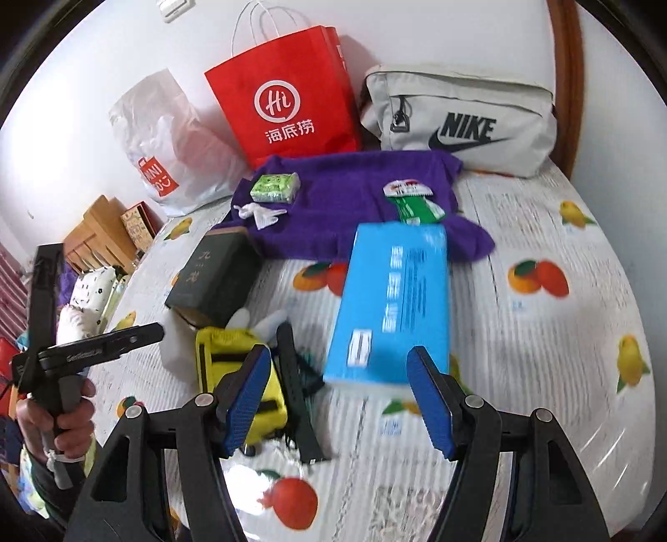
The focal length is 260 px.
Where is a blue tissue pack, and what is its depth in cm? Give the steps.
Location: (394, 305)
Edges: (341, 301), (448, 314)
Apparent span = sqrt((448 - 341)**2 + (314 - 301)**2) = 108 px
Physical span ~ 8.4 cm
Distance from the camera = focal length * physical span / apparent span = 260 * 8.4 / 108 = 20.2 cm
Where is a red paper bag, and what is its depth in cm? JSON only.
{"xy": [286, 96], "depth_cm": 34.8}
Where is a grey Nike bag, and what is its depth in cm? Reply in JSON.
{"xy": [496, 123], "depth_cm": 28.4}
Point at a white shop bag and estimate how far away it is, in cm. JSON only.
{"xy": [186, 168], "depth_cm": 39.0}
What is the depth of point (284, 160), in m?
0.441
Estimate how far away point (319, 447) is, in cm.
18.0
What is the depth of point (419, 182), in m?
0.344
